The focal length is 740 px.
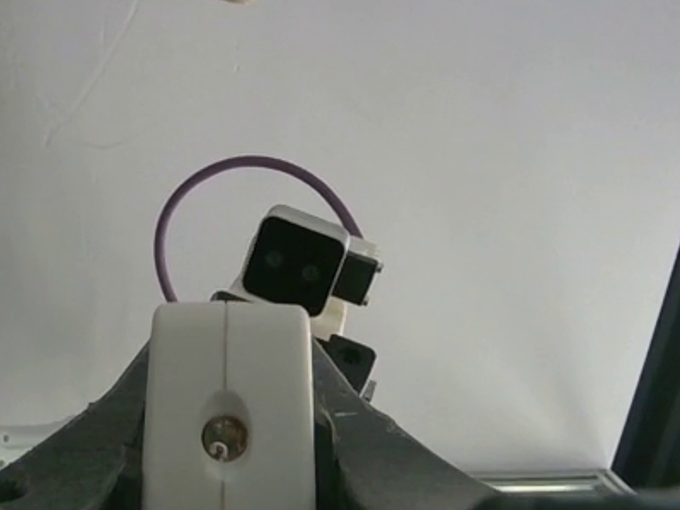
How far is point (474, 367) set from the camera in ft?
3.02

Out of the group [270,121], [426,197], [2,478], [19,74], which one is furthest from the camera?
[426,197]

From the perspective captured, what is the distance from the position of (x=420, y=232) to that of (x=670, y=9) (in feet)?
1.15

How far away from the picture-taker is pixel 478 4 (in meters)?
0.76

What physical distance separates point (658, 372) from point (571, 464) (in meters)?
1.74

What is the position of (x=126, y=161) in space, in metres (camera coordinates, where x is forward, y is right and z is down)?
(0.710, -0.213, -0.093)

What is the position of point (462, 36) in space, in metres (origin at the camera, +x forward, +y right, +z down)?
(0.766, 0.122, -0.222)

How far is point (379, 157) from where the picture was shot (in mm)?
786

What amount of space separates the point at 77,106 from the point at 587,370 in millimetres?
692

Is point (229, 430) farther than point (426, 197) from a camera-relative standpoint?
No

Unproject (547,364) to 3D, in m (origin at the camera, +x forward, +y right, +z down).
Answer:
(0.948, 0.252, 0.135)

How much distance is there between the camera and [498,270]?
87.9 centimetres

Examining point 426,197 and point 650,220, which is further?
point 650,220

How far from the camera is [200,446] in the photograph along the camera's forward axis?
0.09m

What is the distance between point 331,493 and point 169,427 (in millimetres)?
21

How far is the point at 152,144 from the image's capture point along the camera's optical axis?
0.71 m

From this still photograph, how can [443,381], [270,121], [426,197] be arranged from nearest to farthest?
[270,121] → [426,197] → [443,381]

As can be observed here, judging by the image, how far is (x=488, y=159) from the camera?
2.702 ft

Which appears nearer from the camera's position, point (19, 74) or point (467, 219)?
point (19, 74)

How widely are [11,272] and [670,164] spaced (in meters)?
0.74

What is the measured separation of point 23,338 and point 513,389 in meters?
0.59

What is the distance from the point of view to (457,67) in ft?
2.55

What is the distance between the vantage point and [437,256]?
2.786ft
